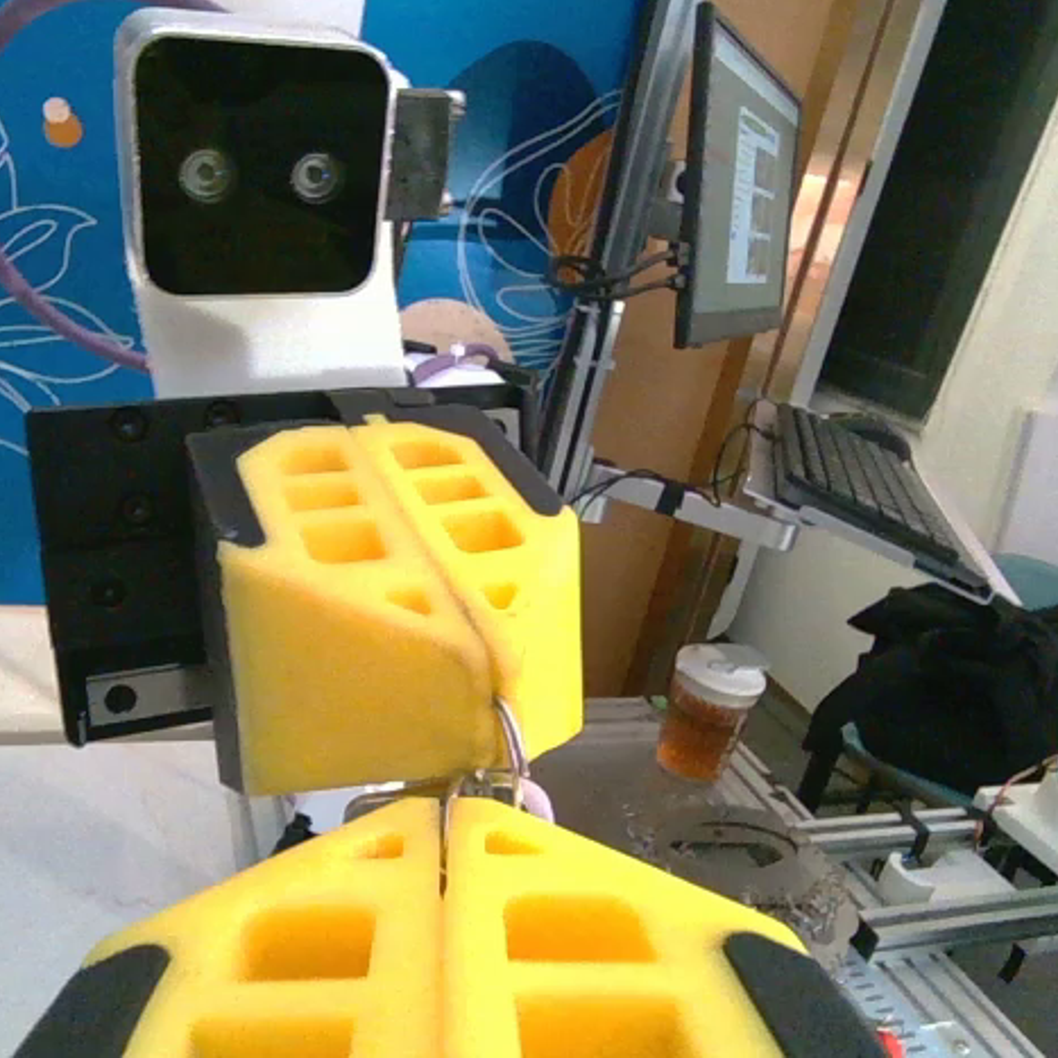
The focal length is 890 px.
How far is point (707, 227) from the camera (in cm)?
64.0
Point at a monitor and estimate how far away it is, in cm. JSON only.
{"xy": [744, 107], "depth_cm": 69.2}
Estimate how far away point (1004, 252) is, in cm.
217.4
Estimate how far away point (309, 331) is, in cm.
17.3
